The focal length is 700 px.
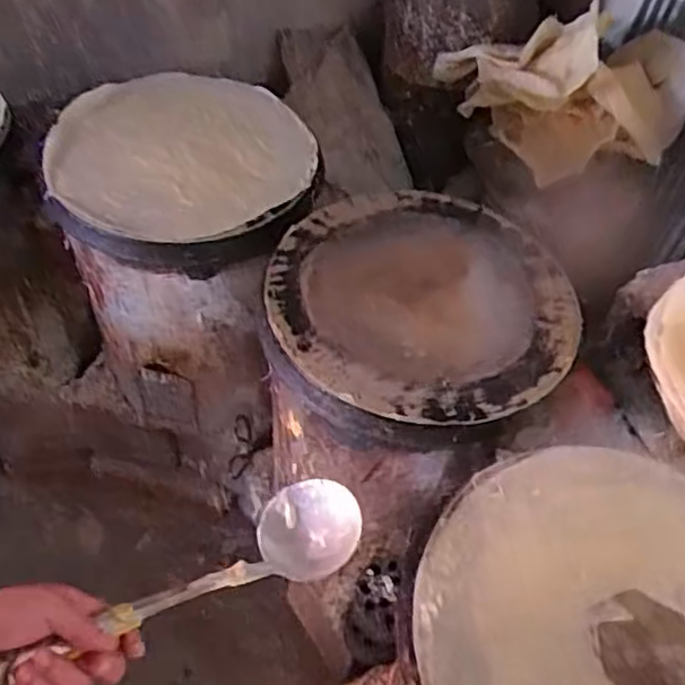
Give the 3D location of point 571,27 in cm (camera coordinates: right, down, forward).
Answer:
(50.1, -69.0, 154.2)

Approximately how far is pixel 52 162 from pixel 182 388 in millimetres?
453

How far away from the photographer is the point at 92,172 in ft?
3.340

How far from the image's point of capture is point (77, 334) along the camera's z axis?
1.543m

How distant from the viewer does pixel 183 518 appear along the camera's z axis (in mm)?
1656

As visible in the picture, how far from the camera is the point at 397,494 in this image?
92.5 cm

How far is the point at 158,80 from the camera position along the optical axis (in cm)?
116.7

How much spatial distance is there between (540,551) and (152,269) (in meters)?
0.634

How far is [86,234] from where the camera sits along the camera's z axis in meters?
0.947

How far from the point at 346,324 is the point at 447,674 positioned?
1.324ft

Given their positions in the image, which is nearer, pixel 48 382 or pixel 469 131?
pixel 48 382

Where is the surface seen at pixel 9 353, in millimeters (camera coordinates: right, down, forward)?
(-599, 19, 1251)

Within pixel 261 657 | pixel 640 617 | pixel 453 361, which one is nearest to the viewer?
pixel 640 617

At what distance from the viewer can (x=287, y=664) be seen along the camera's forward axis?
1.489 metres

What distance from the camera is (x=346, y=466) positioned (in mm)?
906

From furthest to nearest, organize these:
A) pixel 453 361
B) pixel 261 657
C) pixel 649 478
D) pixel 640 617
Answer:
1. pixel 261 657
2. pixel 453 361
3. pixel 649 478
4. pixel 640 617

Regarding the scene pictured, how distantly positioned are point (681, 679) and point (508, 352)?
37.4 cm

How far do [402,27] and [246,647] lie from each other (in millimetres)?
1471

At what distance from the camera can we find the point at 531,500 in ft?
2.313

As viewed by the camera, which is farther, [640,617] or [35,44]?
[35,44]

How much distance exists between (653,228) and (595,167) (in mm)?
294

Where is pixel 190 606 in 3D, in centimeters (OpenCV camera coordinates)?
(-33.7, 58.5, 154.5)

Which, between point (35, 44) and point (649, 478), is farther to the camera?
point (35, 44)
